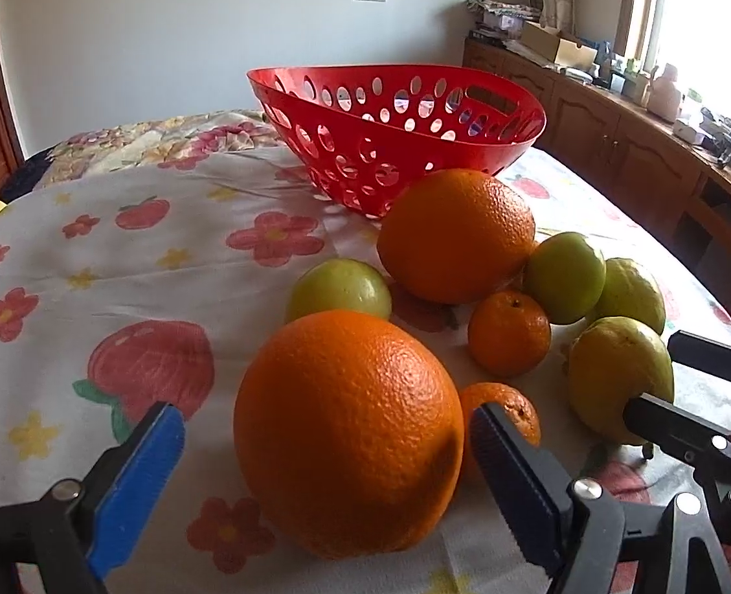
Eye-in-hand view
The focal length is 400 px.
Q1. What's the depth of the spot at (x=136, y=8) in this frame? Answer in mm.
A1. 1289mm.

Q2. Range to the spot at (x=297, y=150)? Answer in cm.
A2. 27.1cm.

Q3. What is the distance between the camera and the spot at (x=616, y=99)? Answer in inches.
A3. 47.1in.

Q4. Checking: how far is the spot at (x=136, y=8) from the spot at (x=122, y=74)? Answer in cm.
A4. 36.0cm.

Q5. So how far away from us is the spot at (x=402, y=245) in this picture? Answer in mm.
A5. 218mm.

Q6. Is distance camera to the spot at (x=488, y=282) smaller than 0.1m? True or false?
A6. False.

